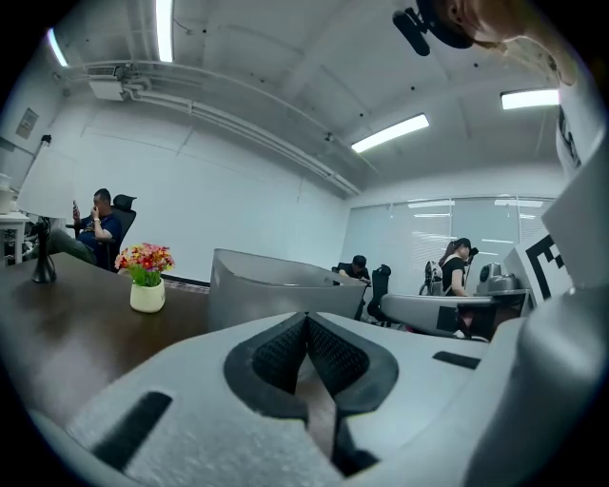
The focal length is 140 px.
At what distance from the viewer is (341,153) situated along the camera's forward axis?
2837 millimetres

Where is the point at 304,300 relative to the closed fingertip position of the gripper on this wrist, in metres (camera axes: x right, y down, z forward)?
(-0.007, 0.031, 0.091)

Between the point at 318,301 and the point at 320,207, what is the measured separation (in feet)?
10.616

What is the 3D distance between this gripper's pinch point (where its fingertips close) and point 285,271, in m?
0.365

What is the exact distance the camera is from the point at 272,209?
273.4 cm

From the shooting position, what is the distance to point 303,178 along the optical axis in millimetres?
3058

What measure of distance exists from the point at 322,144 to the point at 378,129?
123.5 centimetres

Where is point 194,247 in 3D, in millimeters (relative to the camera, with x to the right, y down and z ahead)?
(-1812, 84, 2053)

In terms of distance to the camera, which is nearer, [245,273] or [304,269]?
[245,273]

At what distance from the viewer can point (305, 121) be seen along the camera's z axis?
2411 mm

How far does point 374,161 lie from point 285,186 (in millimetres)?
2291

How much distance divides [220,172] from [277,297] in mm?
2778

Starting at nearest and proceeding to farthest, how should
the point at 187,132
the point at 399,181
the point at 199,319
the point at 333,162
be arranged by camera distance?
1. the point at 199,319
2. the point at 187,132
3. the point at 399,181
4. the point at 333,162

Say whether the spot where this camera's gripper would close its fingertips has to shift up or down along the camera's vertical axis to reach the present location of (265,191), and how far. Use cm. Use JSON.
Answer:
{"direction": "up", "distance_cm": 104.2}

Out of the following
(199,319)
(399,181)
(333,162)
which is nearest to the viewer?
(199,319)

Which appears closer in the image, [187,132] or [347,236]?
[187,132]

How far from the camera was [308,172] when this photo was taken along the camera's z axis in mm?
3139

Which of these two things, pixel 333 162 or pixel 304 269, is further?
pixel 333 162

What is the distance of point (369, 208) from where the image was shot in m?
2.997

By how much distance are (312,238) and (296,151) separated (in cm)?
181.2

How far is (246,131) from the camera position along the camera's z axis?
1903mm

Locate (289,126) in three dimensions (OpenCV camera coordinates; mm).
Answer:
(-288, -2447, 2531)

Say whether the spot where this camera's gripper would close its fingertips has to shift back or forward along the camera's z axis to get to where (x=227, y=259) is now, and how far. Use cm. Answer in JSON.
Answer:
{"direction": "forward", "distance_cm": 23.0}

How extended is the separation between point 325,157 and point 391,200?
177.0 cm

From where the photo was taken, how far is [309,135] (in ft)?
8.785

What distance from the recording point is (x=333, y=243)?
349.5cm

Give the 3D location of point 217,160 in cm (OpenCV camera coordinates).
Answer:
(-152.5, -146.8, 211.4)
